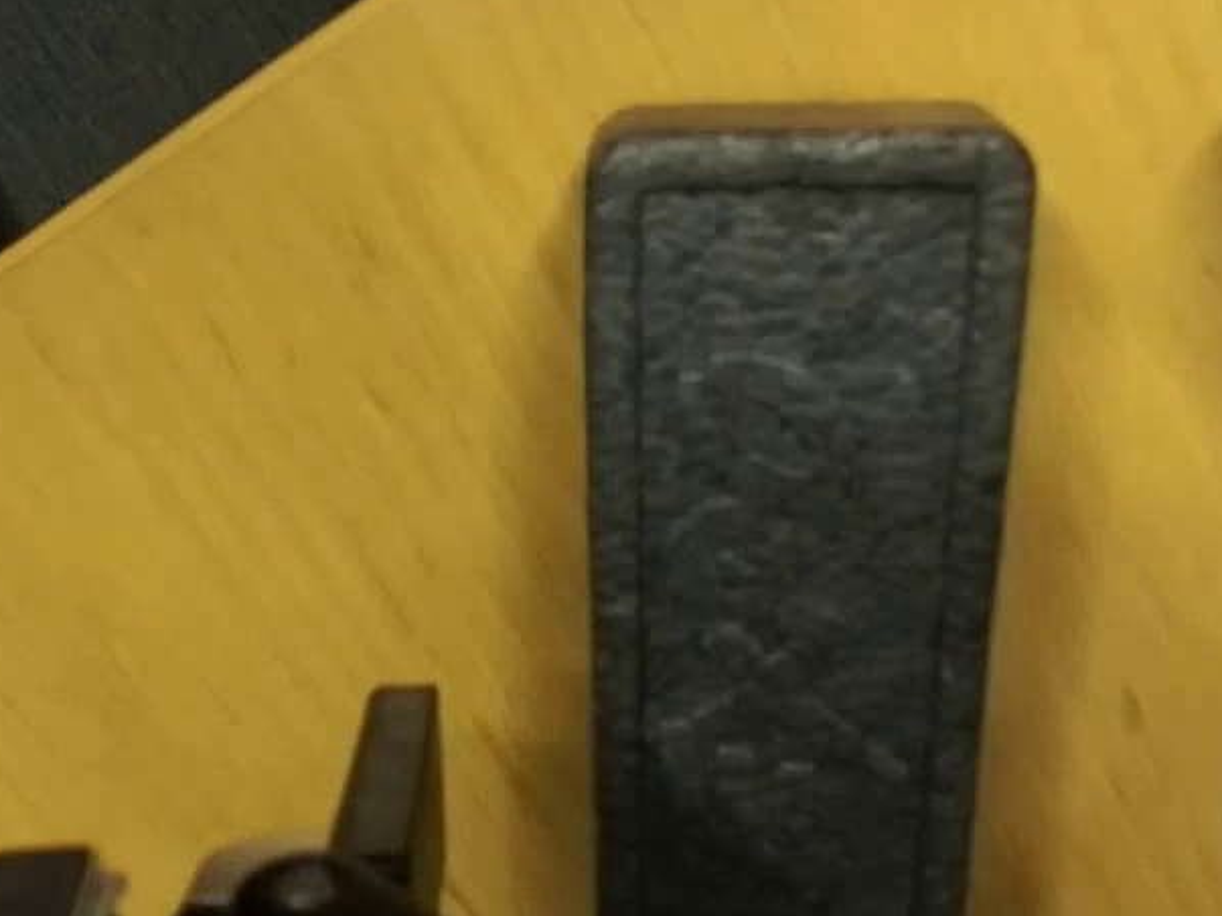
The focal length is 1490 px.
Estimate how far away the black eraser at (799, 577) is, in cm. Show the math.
Physical size ~ 5.1 cm
Edge pixels: (590, 577), (994, 577)
Apparent size = 994 - 590 = 404 px
Depth = focal length * physical size / apparent size = 1490 * 5.1 / 404 = 18.8 cm
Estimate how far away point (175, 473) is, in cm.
21.6
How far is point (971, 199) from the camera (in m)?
0.171
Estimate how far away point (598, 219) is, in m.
0.178
